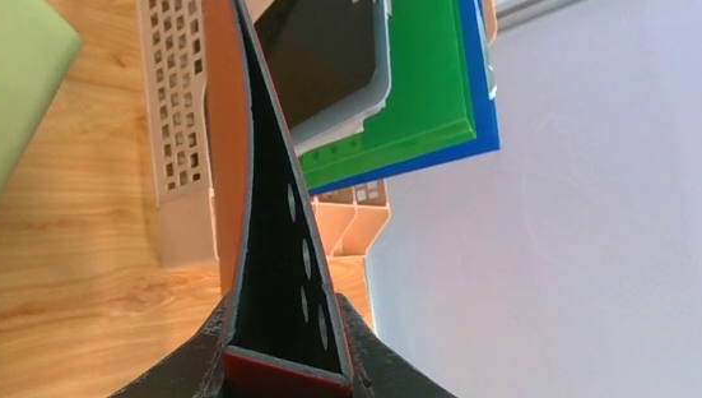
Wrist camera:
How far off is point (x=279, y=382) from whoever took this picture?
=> 9 centimetres.
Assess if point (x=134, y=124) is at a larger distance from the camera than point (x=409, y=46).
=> Yes.
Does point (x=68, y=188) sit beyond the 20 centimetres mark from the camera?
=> Yes.
